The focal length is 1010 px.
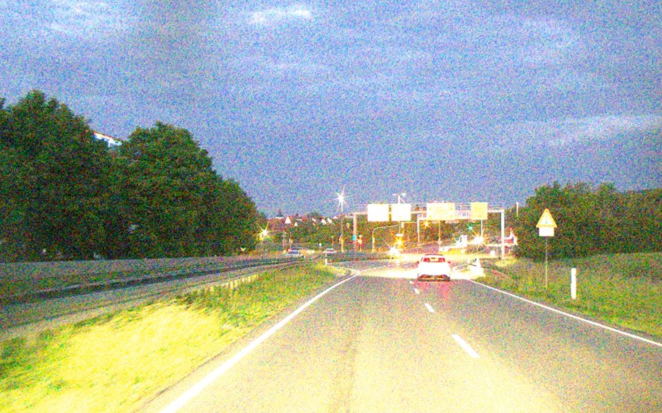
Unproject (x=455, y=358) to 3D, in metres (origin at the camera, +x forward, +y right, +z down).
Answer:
(14.75, 1.83, 2.15)

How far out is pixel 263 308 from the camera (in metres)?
25.4

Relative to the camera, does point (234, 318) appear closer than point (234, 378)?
No

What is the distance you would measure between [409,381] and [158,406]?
3.32 m

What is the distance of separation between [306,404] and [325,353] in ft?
17.3

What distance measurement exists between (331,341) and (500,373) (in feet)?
16.1

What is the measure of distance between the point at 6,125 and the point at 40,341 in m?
68.5

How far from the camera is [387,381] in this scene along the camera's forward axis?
12.1 metres

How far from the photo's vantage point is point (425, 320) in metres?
23.3

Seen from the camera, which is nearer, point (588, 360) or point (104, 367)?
point (104, 367)

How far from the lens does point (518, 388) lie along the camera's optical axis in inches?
455

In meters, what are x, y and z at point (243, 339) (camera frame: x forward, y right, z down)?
(17.94, -1.54, 2.25)

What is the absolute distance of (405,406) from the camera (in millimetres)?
10281

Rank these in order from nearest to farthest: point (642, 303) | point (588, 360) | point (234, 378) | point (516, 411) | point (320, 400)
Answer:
1. point (516, 411)
2. point (320, 400)
3. point (234, 378)
4. point (588, 360)
5. point (642, 303)

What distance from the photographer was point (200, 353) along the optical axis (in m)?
14.6

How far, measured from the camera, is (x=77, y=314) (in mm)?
12448

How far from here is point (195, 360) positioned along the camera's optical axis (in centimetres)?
1400

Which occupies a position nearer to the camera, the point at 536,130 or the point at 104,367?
the point at 104,367

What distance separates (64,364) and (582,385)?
5894 millimetres

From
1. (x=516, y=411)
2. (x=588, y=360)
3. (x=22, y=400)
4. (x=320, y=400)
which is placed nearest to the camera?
(x=22, y=400)

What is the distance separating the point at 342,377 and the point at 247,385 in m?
1.29

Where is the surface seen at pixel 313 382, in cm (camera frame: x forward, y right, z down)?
(1204, -22, 200)

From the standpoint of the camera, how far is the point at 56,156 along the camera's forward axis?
79.4 metres
